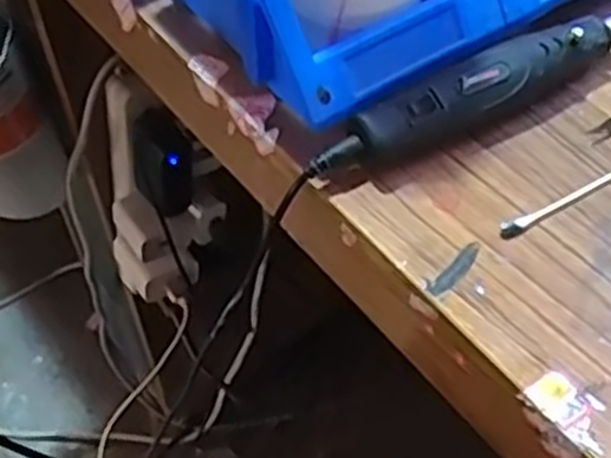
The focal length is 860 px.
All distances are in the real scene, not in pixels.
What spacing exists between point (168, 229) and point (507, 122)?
349 mm

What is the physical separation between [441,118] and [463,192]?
0.03 meters

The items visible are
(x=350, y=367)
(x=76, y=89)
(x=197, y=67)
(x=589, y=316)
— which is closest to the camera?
(x=589, y=316)

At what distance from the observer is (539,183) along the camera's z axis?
358 mm

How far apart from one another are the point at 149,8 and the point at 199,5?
2.8 centimetres

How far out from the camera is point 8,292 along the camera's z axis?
1.30 metres

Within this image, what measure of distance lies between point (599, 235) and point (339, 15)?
0.14 metres

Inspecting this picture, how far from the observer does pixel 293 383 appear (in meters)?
1.09

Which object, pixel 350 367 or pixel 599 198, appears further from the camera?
pixel 350 367

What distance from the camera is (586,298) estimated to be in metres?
0.32

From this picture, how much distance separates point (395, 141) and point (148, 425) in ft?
2.73

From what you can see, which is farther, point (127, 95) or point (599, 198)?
point (127, 95)

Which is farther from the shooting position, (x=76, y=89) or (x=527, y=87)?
(x=76, y=89)

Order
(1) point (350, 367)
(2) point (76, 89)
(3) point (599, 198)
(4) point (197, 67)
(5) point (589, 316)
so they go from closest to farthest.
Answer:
(5) point (589, 316) < (3) point (599, 198) < (4) point (197, 67) < (2) point (76, 89) < (1) point (350, 367)

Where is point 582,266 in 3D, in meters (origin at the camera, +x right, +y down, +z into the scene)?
(0.107, 0.014, 0.330)

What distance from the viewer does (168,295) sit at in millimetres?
702

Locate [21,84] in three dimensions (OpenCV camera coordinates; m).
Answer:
(-0.211, -0.108, 0.652)

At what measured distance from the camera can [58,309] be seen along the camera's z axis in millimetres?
1232

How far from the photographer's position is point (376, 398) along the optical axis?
105.7 centimetres

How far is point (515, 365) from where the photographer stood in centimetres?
30.4

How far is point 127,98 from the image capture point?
625 mm

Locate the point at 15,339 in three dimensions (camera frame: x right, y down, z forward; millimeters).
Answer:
(-407, 155, 1233)

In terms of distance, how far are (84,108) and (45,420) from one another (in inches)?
25.83
